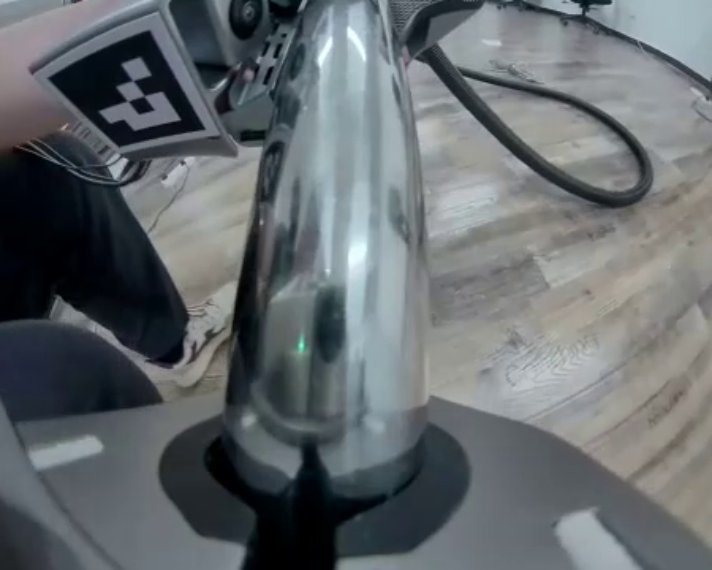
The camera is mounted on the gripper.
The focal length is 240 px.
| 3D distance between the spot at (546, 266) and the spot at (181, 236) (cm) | 107.4 |
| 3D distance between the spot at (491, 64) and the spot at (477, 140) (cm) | 85.5 |
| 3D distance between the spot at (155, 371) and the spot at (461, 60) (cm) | 192.3 |
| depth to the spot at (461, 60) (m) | 0.976 |
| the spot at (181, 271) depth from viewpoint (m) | 0.640 |
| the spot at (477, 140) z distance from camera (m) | 0.636 |
